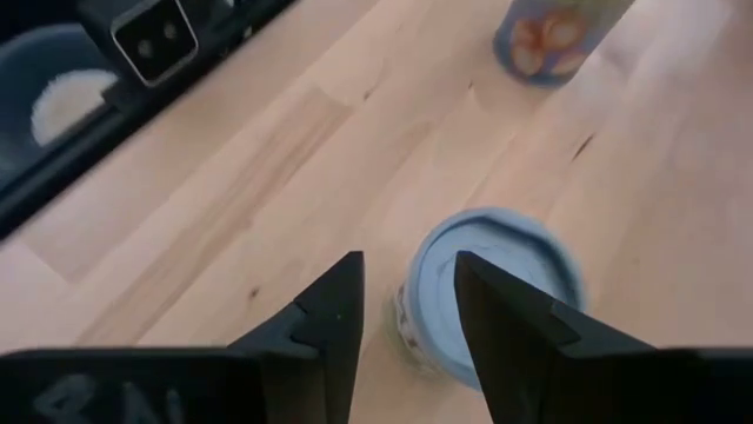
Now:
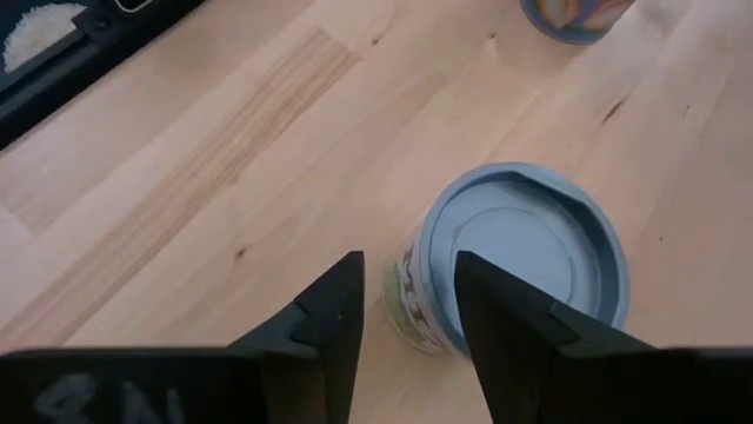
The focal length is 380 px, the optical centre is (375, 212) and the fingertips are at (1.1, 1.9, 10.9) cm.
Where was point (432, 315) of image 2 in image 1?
[425, 343]
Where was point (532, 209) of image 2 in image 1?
[507, 247]
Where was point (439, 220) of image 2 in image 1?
[426, 258]
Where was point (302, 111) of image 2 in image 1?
[304, 162]
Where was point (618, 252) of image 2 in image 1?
[580, 285]
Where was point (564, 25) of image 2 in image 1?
[534, 73]
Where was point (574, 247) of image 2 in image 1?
[543, 282]
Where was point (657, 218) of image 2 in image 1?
[627, 246]
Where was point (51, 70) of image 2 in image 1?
[80, 141]
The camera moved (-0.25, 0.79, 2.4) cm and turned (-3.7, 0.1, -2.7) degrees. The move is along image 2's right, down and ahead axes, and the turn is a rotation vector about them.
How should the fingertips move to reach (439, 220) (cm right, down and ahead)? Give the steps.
Match in image 1: (426, 258)
Lens distortion: small
Without the rotation = (426, 258) rotated by (3.7, -0.1, 2.7) degrees = (423, 236)
Shift in x = 423 − 439 = -16 px
Pixels from centre = 423 − 375 = 48 px
Depth = (focal length × move right − pixels from centre × move ahead) / shift = (380 × (-0.25) − 48 × 2.4) / (-16) = (-95 − 115.2) / (-16) = -210.2 / (-16) = 13.1 cm
Right of the camera = (x − centre x) × depth / focal length = (439 − 375) × 13.1 / 380 = 2.2 cm
Down from the camera = (y − centre y) × depth / focal length = (220 − 212) × 13.1 / 380 = 0.3 cm
Offset = (right, down, depth) − fingertips = (2.2, 0.3, 13.1) − (1.1, 1.9, 10.9) = (1.1, -1.6, 2.2) cm
Between the fingers? no
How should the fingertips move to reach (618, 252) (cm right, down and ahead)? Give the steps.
Match in image 1: (580, 285)
Lens distortion: small
Without the rotation = (580, 285) rotated by (3.7, -0.1, 2.7) degrees = (574, 269)
Shift in x = 574 − 618 = -44 px
Pixels from centre = 574 − 375 = 199 px
Depth = (focal length × move right − pixels from centre × move ahead) / shift = (380 × (-0.25) − 199 × 2.4) / (-44) = (-95 − 477.6) / (-44) = -572.6 / (-44) = 13.0 cm
Right of the camera = (x − centre x) × depth / focal length = (618 − 375) × 13.0 / 380 = 8.3 cm
Down from the camera = (y − centre y) × depth / focal length = (252 − 212) × 13.0 / 380 = 1.4 cm
Offset = (right, down, depth) − fingertips = (8.3, 1.4, 13.0) − (1.1, 1.9, 10.9) = (7.2, -0.5, 2.1) cm
Between the fingers? no
